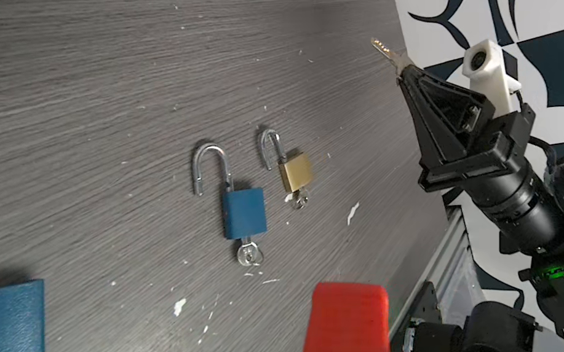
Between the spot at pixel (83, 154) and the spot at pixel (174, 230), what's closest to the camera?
the spot at pixel (83, 154)
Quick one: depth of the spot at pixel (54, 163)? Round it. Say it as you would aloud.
twenty-five centimetres
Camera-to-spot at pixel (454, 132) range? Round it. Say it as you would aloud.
thirty-two centimetres
